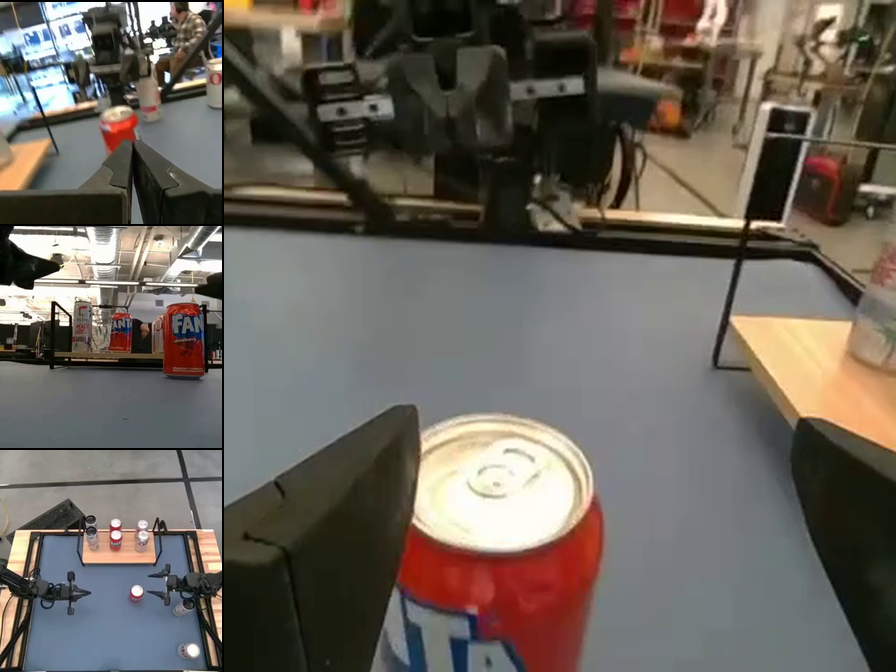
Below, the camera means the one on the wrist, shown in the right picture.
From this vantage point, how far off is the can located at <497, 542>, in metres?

Approx. 0.146 m.

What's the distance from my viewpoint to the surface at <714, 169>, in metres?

Approx. 4.410 m.

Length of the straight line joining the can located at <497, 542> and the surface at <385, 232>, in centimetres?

Approx. 57.9 cm.

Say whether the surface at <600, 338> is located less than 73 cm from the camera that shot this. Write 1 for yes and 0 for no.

1

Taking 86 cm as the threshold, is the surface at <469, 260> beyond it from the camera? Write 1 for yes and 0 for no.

0

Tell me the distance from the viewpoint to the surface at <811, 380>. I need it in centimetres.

Approx. 39.8 cm.

